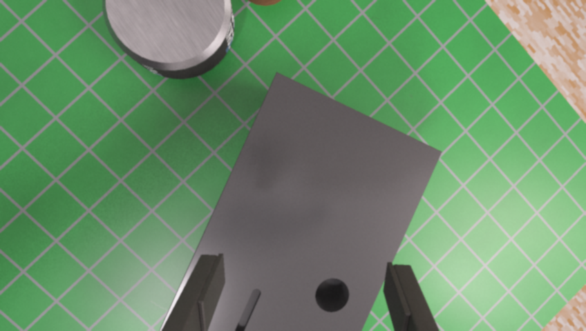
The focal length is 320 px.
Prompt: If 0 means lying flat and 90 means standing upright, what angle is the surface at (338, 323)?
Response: ~0 degrees.

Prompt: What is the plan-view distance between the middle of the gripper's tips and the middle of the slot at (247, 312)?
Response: ~6 cm.

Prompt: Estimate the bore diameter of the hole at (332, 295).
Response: ~2 cm.

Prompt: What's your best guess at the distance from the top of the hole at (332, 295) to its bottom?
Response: ~2 cm.

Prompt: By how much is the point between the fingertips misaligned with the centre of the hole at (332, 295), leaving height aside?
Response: ~5 cm.

